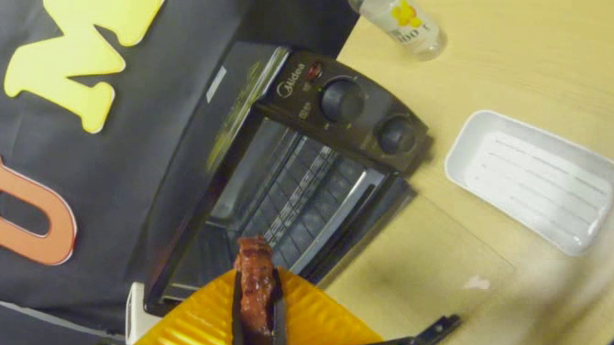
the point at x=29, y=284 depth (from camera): 47cm
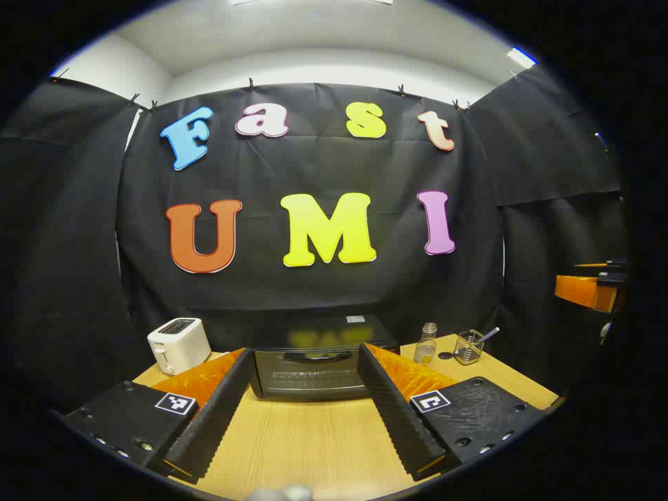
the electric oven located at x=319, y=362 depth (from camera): 38cm
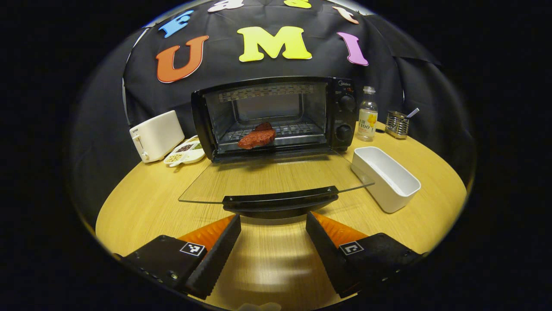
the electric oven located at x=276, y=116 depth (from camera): 43cm
